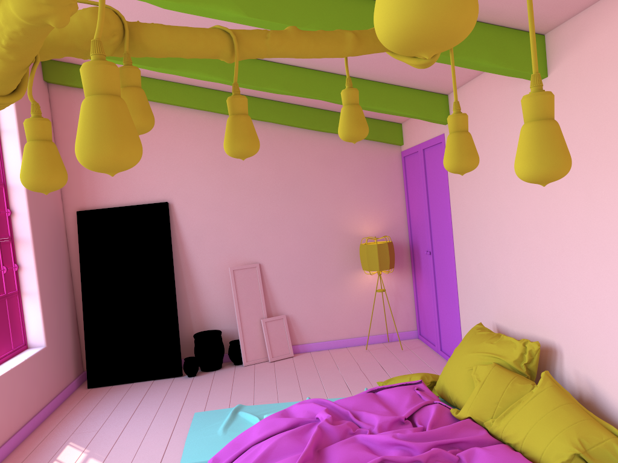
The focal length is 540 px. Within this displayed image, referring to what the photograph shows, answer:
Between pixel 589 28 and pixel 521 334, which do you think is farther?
pixel 521 334

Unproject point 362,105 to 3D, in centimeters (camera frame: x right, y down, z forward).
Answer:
(53, -131, 531)

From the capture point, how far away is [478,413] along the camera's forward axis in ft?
11.9

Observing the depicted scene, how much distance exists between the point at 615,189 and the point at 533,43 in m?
2.41

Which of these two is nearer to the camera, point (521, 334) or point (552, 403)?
point (552, 403)

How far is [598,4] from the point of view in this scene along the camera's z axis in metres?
3.00

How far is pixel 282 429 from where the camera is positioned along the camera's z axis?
3.83m

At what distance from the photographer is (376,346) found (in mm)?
7167

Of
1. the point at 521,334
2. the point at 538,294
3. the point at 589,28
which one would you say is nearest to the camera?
the point at 589,28

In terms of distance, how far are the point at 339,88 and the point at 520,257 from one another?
2370 mm

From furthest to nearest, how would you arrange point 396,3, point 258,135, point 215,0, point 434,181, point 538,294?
point 258,135 → point 434,181 → point 538,294 → point 215,0 → point 396,3

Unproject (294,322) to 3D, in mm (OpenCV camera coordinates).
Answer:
(-200, 1143, 7227)

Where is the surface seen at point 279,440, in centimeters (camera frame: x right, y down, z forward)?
(-20, 136, 360)

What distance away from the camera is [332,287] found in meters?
7.25

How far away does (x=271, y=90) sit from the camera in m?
5.25

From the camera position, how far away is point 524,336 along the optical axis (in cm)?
430

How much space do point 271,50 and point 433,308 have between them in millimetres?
5456

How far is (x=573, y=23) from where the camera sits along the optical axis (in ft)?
10.7

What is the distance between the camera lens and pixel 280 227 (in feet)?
23.5

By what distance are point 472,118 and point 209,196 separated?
360 centimetres

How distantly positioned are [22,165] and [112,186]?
601cm

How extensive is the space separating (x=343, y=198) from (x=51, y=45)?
597 cm

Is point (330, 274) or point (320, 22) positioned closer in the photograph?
point (320, 22)
